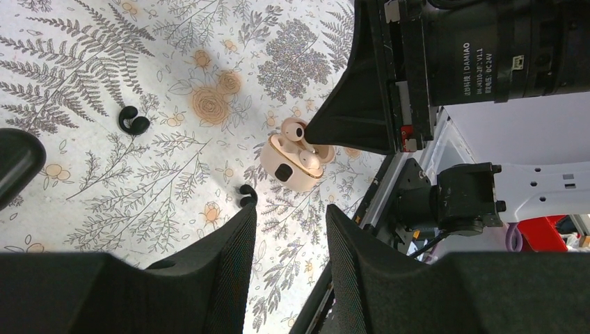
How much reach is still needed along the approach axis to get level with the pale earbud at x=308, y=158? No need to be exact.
approximately 8 centimetres
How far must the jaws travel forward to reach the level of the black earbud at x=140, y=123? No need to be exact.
approximately 12 centimetres
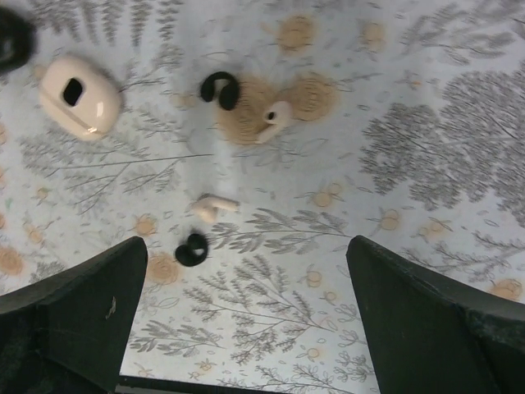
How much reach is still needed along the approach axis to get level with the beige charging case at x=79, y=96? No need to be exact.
approximately 12 centimetres
